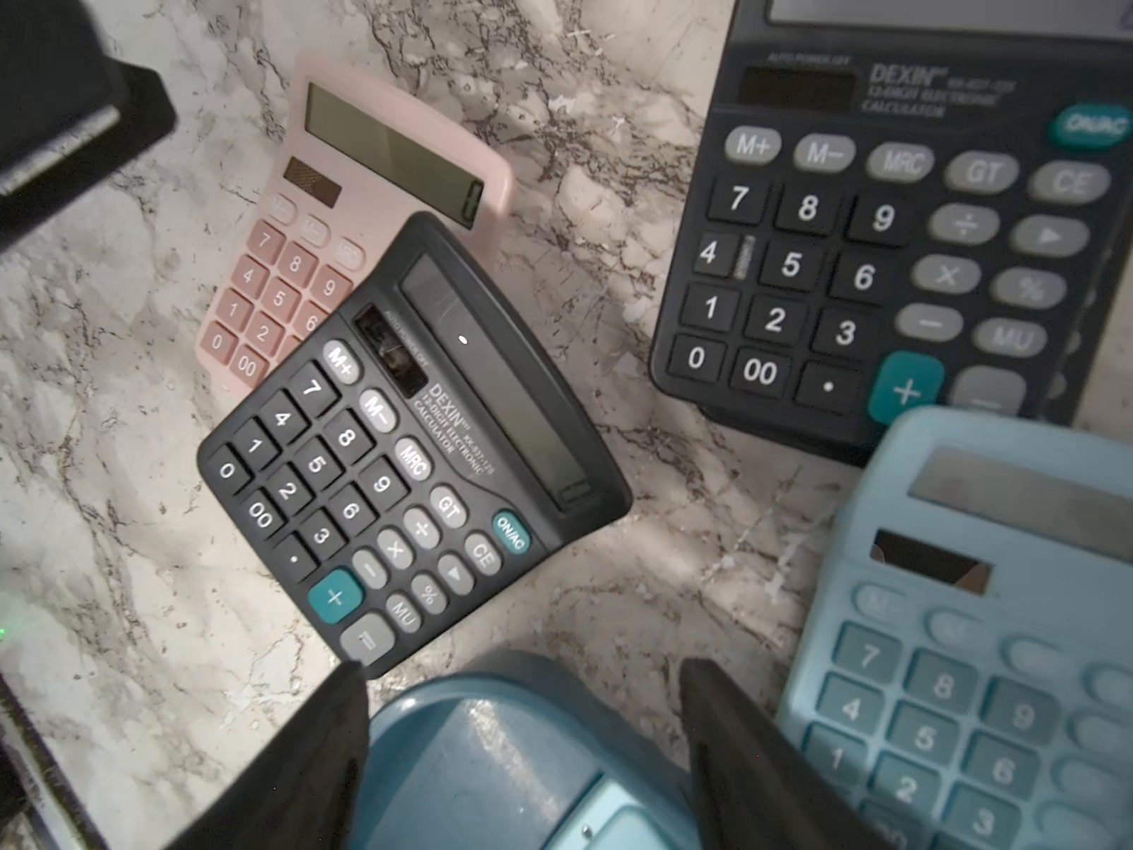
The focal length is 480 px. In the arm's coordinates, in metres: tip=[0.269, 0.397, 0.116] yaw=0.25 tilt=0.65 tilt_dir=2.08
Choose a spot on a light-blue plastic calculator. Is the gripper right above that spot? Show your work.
Light-blue plastic calculator: at (988, 695)
Spot straight below the gripper: (563, 597)
Gap right in the picture ≈ 0.135 m
Gap up in the picture ≈ -0.019 m
Picture right, in the arm's axes = (cos(yaw), sin(yaw)) = (cos(0.25), sin(0.25)) = (0.969, 0.247)
Picture up, in the arm's axes = (-sin(yaw), cos(yaw)) = (-0.247, 0.969)
Move = gap right × picture right + gap up × picture up = 0.135 × (0.969, 0.247) + (-0.019) × (-0.247, 0.969) = (0.136, 0.015) m
Goal = tip + move = (0.269, 0.397) + (0.136, 0.015) = (0.405, 0.412) m
Distance to move = √(0.136² + 0.015²) = 0.137 m
Lined up (within 0.02 m)? 0.137 ≥ 0.02, so no
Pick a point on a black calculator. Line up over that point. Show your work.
Black calculator: at (407, 465)
Spot straight below the gripper: (563, 597)
Gap right in the picture ≈ -0.055 m
Gap up in the picture ≈ 0.048 m
Picture right, in the arm's axes = (cos(yaw), sin(yaw)) = (cos(0.25), sin(0.25)) = (0.969, 0.247)
Picture up, in the arm's axes = (-sin(yaw), cos(yaw)) = (-0.247, 0.969)
Move = gap right × picture right + gap up × picture up = -0.055 × (0.969, 0.247) + 0.048 × (-0.247, 0.969) = (-0.065, 0.033) m
Goal = tip + move = (0.269, 0.397) + (-0.065, 0.033) = (0.204, 0.430) m
Distance to move = √((-0.065)² + 0.033²) = 0.073 m
Already lined up (within 0.02 m)? 0.073 ≥ 0.02, so no
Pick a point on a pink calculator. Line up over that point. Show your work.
Pink calculator: at (374, 161)
Spot straight below the gripper: (563, 597)
Gap right in the picture ≈ -0.076 m
Gap up in the picture ≈ 0.170 m
Picture right, in the arm's axes = (cos(yaw), sin(yaw)) = (cos(0.25), sin(0.25)) = (0.969, 0.247)
Picture up, in the arm's axes = (-sin(yaw), cos(yaw)) = (-0.247, 0.969)
Move = gap right × picture right + gap up × picture up = -0.076 × (0.969, 0.247) + 0.170 × (-0.247, 0.969) = (-0.116, 0.146) m
Goal = tip + move = (0.269, 0.397) + (-0.116, 0.146) = (0.153, 0.543) m
Distance to move = √((-0.116)² + 0.146²) = 0.186 m
Already lined up (within 0.02 m)? 0.186 ≥ 0.02, so no
